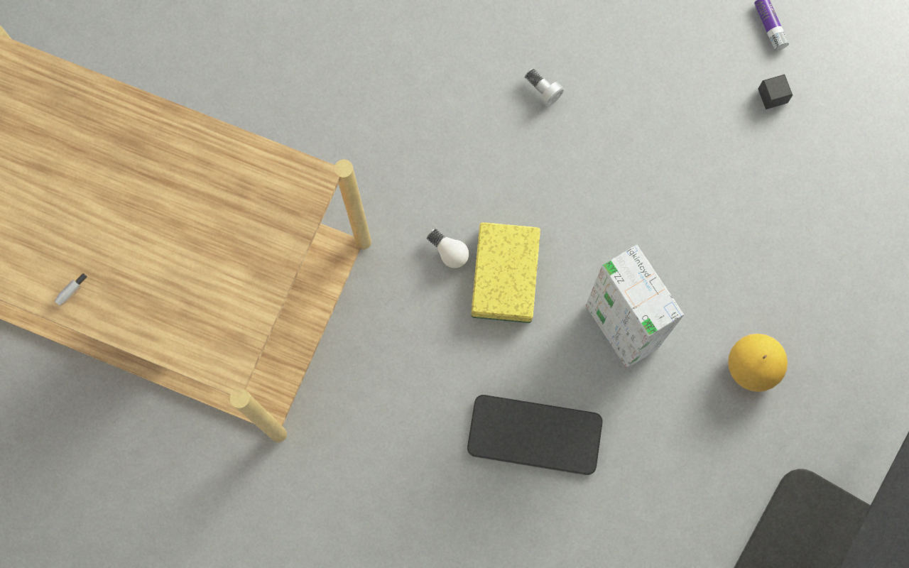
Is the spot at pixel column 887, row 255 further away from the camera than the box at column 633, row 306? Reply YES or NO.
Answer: YES
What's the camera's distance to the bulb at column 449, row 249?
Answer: around 1.5 m
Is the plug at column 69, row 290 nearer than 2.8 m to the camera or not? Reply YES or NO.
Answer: YES
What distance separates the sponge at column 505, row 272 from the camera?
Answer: around 1.5 m
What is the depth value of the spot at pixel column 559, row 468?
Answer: around 1.4 m
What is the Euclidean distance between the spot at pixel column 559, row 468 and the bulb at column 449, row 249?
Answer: around 0.3 m
